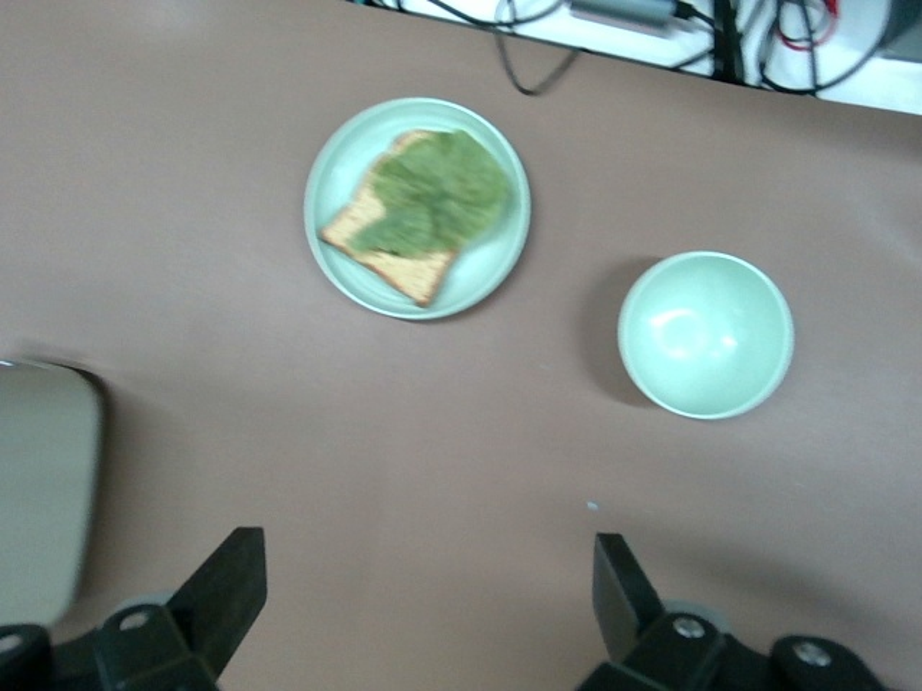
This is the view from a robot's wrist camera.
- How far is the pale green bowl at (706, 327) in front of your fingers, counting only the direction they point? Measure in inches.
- Roughly 13.2 in
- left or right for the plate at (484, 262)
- Right
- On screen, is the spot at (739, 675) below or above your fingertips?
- Below
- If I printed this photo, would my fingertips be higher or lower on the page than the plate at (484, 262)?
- Lower
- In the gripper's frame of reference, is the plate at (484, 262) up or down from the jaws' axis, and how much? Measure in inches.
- 4.4 in up
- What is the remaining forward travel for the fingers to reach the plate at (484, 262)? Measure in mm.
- Roughly 359 mm
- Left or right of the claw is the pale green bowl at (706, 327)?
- Right
